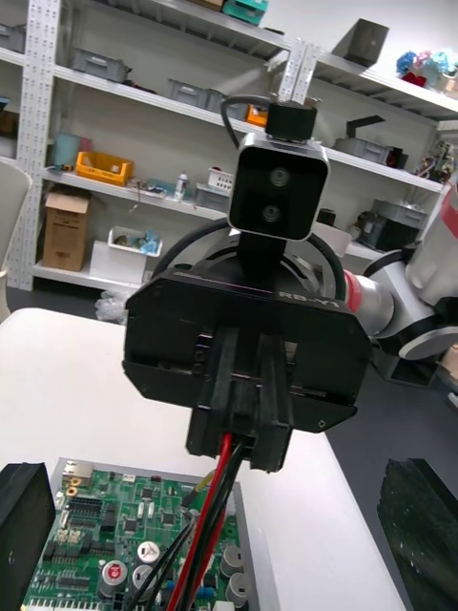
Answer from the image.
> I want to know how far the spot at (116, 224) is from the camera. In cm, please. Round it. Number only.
282
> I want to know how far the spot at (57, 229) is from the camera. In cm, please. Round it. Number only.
251
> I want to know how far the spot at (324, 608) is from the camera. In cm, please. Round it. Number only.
45
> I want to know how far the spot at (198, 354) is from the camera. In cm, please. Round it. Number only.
19
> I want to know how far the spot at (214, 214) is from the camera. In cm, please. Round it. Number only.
258
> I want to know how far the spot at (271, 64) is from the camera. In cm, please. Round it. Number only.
243
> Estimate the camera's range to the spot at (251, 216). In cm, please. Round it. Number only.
18
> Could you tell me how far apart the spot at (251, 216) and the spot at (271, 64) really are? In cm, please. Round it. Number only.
273
